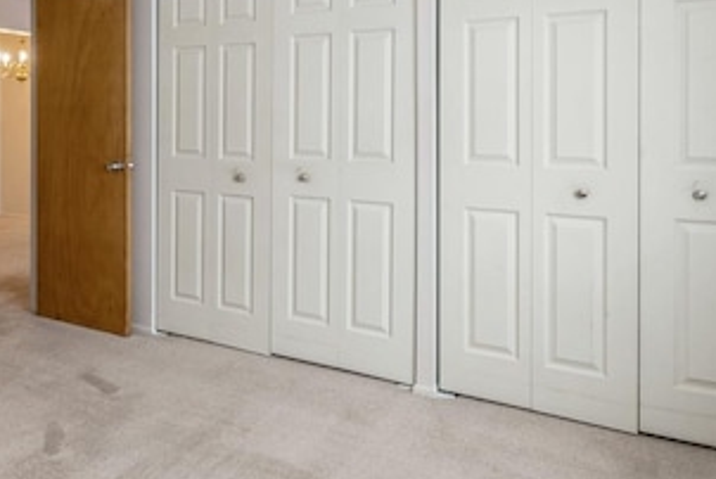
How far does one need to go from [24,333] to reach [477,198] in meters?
2.68

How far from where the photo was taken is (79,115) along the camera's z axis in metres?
3.55

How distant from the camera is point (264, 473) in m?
2.32

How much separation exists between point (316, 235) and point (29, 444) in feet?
5.02

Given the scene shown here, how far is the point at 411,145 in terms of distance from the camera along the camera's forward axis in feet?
9.56

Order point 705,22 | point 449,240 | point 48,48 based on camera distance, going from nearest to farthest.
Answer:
point 705,22 → point 449,240 → point 48,48

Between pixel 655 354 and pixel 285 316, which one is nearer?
pixel 655 354

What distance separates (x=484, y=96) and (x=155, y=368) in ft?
6.72

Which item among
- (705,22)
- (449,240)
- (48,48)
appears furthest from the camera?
(48,48)

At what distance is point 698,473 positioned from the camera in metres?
2.49

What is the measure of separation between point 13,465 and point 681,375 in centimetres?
244

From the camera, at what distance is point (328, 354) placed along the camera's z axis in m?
3.28

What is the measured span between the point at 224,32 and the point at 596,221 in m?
2.03

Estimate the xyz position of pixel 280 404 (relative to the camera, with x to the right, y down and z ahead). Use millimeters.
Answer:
(-354, 689, 2874)

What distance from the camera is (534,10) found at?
8.50 feet

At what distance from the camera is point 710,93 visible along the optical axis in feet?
7.91

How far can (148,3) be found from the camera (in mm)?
3405

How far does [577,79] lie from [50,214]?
3048mm

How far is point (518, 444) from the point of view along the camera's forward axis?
2.64m

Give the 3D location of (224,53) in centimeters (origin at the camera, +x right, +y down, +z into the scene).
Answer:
(-73, -101, 327)

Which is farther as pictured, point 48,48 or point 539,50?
point 48,48

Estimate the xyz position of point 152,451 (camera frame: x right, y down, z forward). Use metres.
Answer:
(-0.77, 0.76, 2.41)

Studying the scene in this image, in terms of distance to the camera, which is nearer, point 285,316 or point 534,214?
point 534,214
